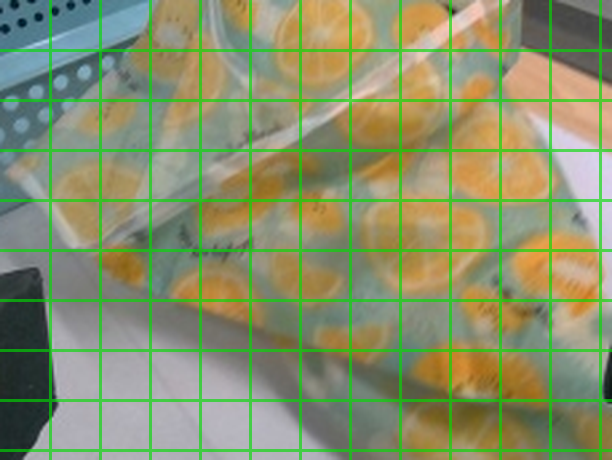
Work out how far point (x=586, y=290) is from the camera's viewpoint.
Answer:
The estimated depth of point (x=586, y=290) from the camera is 212mm.
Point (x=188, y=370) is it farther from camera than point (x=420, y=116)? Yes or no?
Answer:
Yes
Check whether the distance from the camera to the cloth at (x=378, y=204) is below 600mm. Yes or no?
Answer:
Yes
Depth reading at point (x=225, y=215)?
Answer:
Point (x=225, y=215) appears at a camera distance of 255mm.
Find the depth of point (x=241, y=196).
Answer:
Along the camera's viewing axis, point (x=241, y=196) is 251mm out.
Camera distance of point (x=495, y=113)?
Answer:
The range from the camera to point (x=495, y=113) is 255mm.
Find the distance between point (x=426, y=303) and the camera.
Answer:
Point (x=426, y=303) lies at roughly 220mm from the camera.
